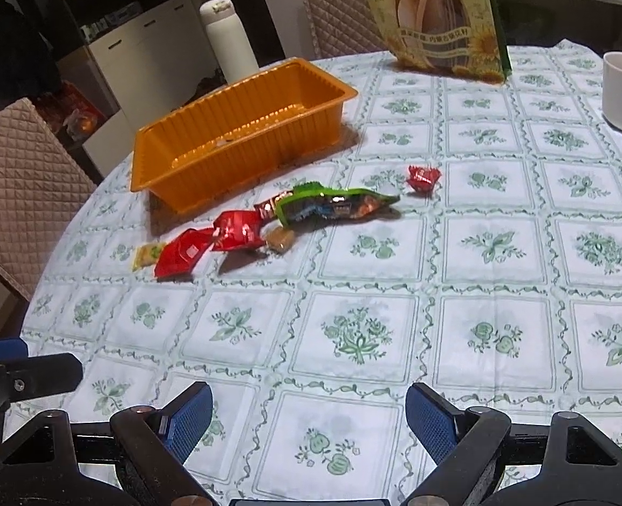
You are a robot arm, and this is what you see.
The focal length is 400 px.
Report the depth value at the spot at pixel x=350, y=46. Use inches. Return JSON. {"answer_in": 47.4}
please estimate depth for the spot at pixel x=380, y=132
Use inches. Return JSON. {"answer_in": 18.4}
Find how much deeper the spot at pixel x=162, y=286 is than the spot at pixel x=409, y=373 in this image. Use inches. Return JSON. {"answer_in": 5.1}
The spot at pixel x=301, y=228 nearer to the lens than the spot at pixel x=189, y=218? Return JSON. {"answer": true}
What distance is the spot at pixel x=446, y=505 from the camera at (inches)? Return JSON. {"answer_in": 2.1}
